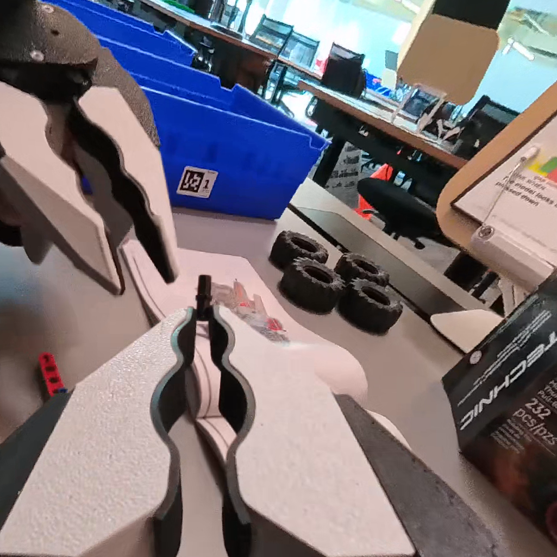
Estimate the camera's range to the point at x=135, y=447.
From the viewpoint of this photo, the point at x=135, y=447 is 0.074m away.
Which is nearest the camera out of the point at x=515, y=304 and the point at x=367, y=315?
Looking at the point at x=515, y=304 and the point at x=367, y=315, the camera sits closer to the point at x=367, y=315.
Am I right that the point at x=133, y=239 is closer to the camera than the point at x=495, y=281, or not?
Yes
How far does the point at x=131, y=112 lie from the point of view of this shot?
The camera sees the point at x=131, y=112 at a depth of 0.211m.
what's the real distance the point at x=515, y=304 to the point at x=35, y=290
Between the point at x=515, y=304 and the point at x=35, y=290, the distance is 0.457m.
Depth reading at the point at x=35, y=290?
From the lens, the point at x=35, y=290 is about 0.257m away.
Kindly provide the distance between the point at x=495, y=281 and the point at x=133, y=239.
The point at x=133, y=239 lies at a distance from the point at x=495, y=281 of about 1.550m.
